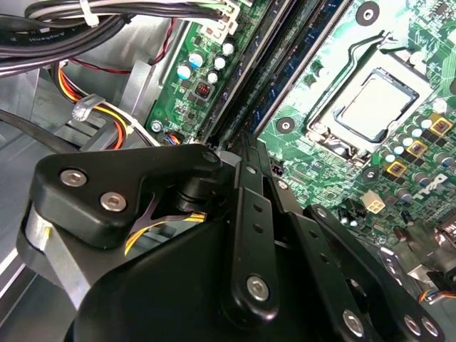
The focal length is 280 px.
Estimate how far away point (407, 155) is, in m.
0.193
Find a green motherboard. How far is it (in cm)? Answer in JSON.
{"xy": [415, 30], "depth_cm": 15.2}
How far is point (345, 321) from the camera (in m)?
0.065
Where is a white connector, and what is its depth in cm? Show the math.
Pixel: (374, 204)
Endpoints: (364, 194), (381, 210)
Size in the image = √((381 - 364)² + (210 - 194)²) = 23 px
Actual size ≈ 1.6 cm
Distance = focal length · actual size / size in the image = 280 · 1.6 / 23 = 19.5 cm
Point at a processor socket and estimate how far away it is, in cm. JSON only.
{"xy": [382, 90], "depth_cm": 16.6}
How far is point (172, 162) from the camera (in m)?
0.102
